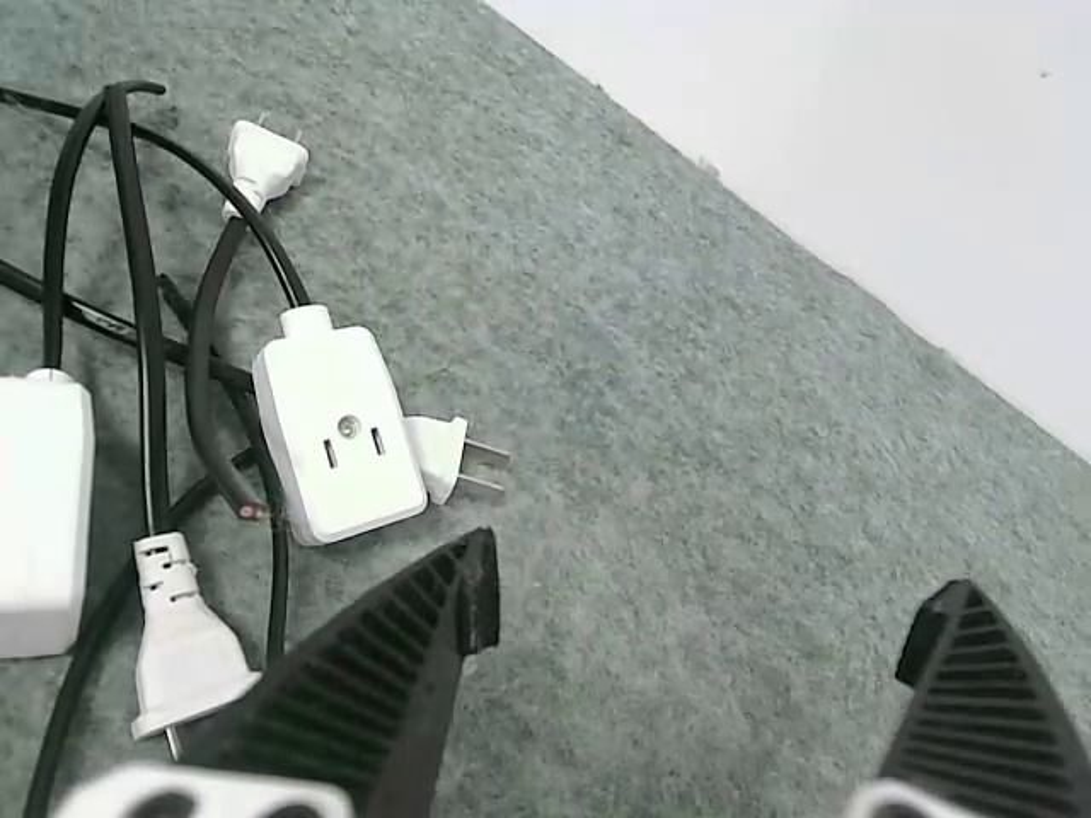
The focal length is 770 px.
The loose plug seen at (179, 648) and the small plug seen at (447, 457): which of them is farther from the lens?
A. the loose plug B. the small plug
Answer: B
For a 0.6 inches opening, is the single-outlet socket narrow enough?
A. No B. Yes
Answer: A
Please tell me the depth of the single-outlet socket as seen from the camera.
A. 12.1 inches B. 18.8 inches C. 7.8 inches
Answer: C
